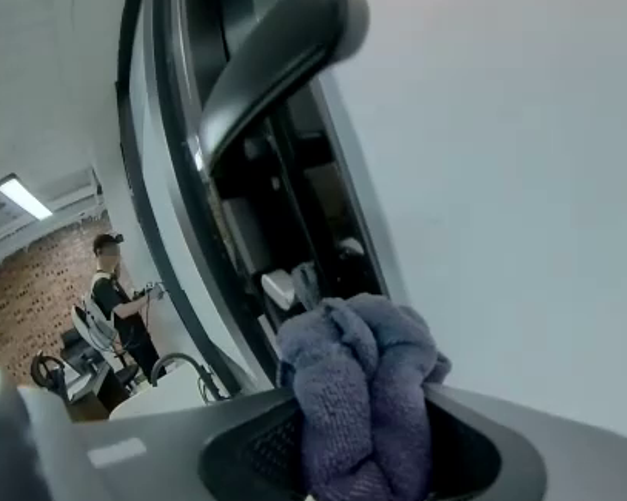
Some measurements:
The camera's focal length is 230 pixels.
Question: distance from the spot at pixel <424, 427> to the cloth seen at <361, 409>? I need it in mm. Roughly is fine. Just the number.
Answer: 24

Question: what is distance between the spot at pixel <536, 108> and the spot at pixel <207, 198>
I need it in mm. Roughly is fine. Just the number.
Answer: 214

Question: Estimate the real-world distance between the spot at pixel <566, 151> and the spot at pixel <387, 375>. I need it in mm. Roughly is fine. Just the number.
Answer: 112

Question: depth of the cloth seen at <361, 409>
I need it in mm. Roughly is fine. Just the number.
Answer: 68

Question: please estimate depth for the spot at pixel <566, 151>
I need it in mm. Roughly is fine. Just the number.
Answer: 53

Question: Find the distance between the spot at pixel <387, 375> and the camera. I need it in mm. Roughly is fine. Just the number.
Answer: 74

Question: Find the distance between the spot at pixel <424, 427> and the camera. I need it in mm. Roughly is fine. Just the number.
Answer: 62

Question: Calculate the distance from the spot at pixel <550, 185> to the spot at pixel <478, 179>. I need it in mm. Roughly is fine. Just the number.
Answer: 32

